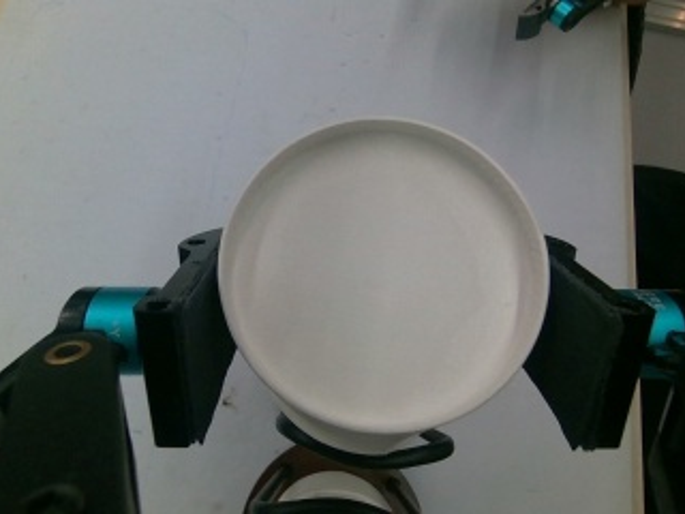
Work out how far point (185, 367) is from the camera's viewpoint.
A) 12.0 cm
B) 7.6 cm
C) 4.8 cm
B)

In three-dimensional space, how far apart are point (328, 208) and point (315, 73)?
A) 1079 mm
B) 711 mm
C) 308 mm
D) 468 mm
C)

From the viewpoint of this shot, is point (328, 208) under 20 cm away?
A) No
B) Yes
B)

